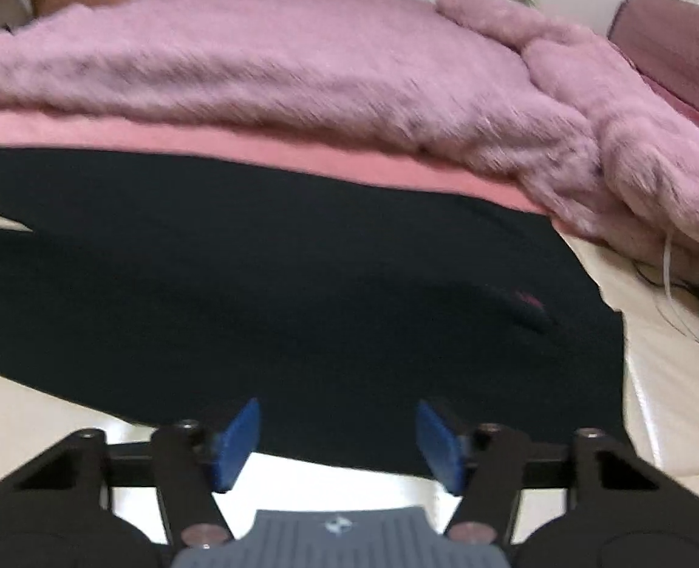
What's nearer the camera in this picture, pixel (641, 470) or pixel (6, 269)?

Pixel (641, 470)

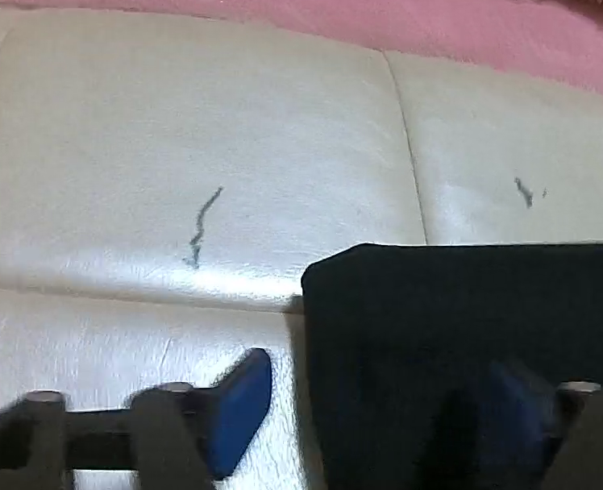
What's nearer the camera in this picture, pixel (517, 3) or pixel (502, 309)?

Pixel (502, 309)

